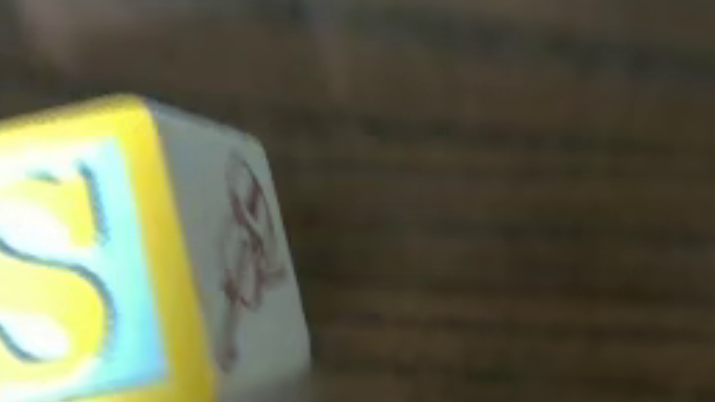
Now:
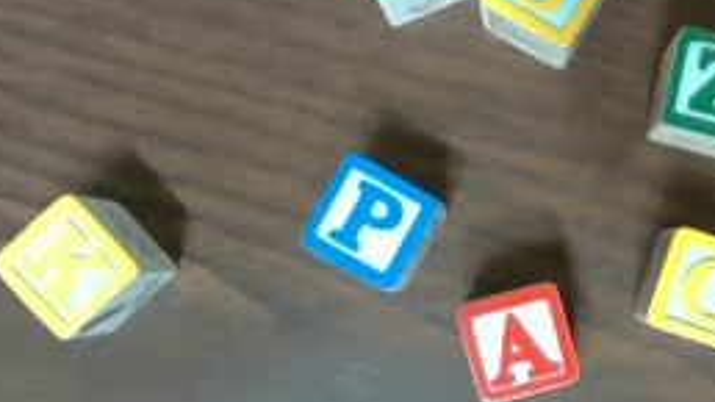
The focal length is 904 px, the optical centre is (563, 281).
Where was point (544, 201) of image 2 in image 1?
out of view
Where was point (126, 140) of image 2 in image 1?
out of view
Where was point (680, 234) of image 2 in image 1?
out of view
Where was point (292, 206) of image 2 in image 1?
out of view
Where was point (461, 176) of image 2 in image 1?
out of view
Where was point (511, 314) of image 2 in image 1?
out of view
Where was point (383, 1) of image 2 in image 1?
out of view
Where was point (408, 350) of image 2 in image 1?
out of view
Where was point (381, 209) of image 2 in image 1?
out of view
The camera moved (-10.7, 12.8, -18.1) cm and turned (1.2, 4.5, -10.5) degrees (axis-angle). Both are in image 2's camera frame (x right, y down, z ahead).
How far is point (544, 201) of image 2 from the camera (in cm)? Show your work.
Match in image 1: out of view, so can't triangulate
Estimated depth ≈ 28.8 cm
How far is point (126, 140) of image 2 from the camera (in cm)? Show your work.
Match in image 1: out of view, so can't triangulate
Estimated depth ≈ 28.1 cm
